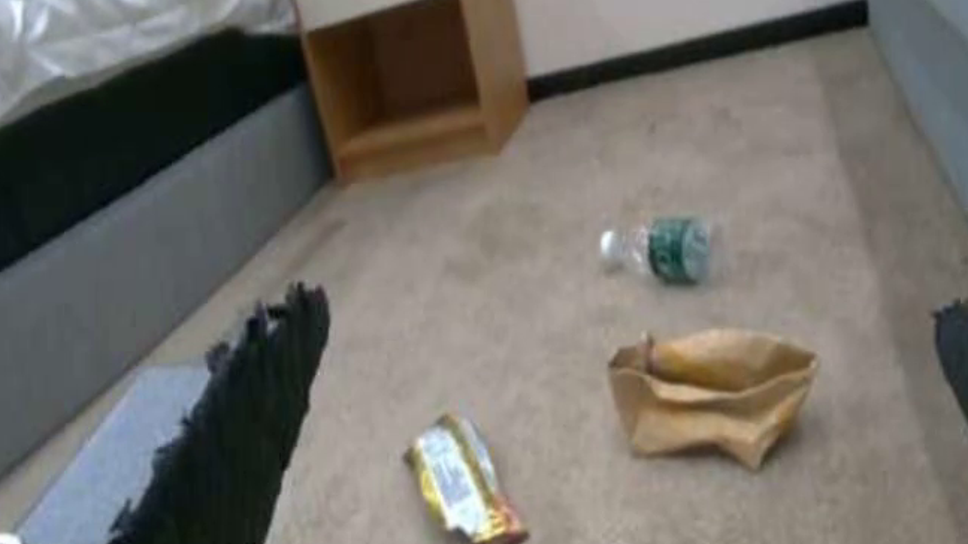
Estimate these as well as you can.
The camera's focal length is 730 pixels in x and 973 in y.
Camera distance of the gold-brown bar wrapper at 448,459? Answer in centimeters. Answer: Depth: 71.5 centimeters.
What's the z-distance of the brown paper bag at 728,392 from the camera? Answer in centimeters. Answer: Roughly 67.9 centimeters.
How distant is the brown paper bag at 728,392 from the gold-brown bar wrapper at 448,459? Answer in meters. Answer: Roughly 0.273 meters.
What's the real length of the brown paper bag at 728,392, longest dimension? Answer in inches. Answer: 6.7 inches or so.
